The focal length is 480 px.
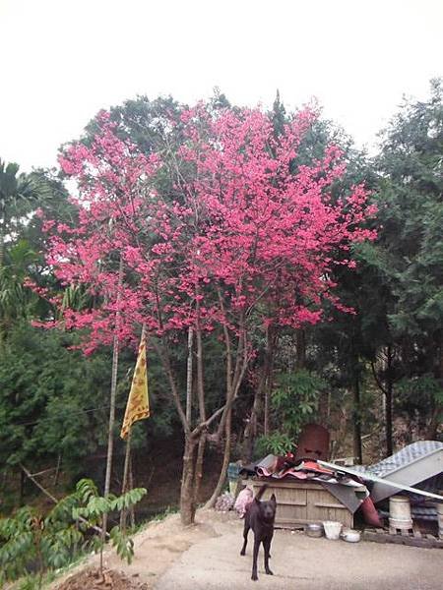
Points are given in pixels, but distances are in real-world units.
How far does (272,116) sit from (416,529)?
9704 mm

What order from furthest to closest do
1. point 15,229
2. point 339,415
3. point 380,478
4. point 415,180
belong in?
point 339,415 > point 15,229 > point 415,180 > point 380,478

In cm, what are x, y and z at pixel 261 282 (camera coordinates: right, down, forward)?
(80, -25, 970)

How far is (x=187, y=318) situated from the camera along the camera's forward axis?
964cm

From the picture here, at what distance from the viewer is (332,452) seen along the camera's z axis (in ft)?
59.4

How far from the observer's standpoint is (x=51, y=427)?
12.6 m

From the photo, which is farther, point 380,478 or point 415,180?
point 415,180

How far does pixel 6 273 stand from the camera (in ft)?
41.8

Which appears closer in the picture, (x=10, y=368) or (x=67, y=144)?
(x=10, y=368)

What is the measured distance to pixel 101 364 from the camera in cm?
1344

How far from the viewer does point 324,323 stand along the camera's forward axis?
12398mm

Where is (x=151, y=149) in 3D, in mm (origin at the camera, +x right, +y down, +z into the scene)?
(-2026, -4179, 13938)

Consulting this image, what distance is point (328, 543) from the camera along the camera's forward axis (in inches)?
287

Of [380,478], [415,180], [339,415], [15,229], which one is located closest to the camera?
[380,478]

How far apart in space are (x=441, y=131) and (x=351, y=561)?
9492mm

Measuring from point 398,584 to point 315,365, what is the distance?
8.91 metres

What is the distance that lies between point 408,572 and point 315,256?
5785mm

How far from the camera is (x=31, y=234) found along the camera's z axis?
1695 centimetres

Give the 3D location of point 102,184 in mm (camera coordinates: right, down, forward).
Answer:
(-2188, -2042, 8930)

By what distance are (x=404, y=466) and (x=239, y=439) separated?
9.16m

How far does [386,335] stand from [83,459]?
354 inches

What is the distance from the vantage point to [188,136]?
36.1 feet
